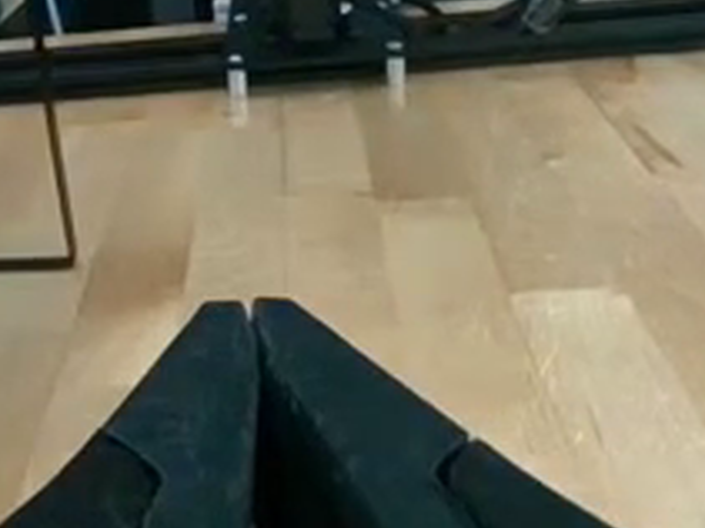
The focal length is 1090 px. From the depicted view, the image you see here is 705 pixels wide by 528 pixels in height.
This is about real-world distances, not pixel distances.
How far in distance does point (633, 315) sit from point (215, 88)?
38.0cm

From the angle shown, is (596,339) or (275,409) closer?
(275,409)

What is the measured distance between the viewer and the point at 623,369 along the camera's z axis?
43.3 cm

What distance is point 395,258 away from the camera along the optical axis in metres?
0.518

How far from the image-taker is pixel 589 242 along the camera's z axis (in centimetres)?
52.5

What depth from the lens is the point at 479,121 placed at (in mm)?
668

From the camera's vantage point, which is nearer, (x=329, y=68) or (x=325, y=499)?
(x=325, y=499)

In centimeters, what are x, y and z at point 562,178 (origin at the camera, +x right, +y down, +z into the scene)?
(10.6, -4.5, 58.8)

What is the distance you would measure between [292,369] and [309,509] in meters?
0.012

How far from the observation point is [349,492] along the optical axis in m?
0.070

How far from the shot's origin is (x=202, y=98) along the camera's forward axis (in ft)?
2.402

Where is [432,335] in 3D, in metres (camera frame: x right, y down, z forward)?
(0.030, 0.028, 0.458)

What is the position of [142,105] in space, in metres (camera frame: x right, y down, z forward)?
(-0.145, -0.108, 0.726)

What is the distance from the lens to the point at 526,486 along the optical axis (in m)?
0.072

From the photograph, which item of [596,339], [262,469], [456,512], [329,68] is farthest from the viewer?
[329,68]

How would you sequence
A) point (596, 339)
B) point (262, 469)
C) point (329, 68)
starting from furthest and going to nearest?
point (329, 68) > point (596, 339) > point (262, 469)

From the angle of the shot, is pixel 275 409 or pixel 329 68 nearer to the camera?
pixel 275 409

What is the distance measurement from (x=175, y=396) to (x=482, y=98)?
0.641 m

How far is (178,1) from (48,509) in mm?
1031

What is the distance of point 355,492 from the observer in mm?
69

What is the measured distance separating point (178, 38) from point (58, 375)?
16.80 inches

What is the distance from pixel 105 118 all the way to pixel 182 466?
66.6 cm

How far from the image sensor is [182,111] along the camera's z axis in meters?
0.714
